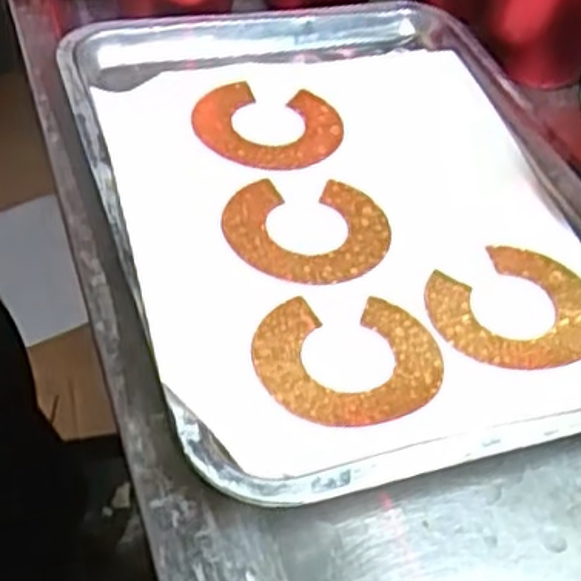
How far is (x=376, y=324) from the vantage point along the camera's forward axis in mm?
430

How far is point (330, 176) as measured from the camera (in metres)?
0.507

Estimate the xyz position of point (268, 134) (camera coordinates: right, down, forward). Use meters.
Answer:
(-0.012, -0.088, 0.537)

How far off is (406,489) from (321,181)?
0.199 meters

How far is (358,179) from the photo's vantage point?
506mm

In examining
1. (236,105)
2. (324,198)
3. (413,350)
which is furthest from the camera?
(236,105)

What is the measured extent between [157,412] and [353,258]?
0.139 meters

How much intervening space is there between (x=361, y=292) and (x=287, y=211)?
0.220ft

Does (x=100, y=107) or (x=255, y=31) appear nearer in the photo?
(x=100, y=107)

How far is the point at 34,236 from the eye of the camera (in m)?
1.325

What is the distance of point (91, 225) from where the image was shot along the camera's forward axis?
44.9cm

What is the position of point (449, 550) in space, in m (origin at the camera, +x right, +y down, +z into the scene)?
(0.061, 0.100, 0.348)

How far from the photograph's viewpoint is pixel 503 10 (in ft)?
1.957

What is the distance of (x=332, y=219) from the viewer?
485 mm

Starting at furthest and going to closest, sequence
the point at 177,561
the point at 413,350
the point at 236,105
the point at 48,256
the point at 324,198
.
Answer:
the point at 48,256 → the point at 236,105 → the point at 324,198 → the point at 413,350 → the point at 177,561

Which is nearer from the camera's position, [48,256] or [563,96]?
[563,96]

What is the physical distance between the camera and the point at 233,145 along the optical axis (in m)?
0.525

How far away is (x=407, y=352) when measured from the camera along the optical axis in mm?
416

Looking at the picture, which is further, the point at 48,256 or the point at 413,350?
the point at 48,256

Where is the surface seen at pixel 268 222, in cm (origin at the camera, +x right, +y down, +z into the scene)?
(-1.1, -3.4, 47.6)

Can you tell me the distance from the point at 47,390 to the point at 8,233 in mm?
265

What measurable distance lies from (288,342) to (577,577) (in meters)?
0.156

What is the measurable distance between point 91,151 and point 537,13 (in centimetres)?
29.8
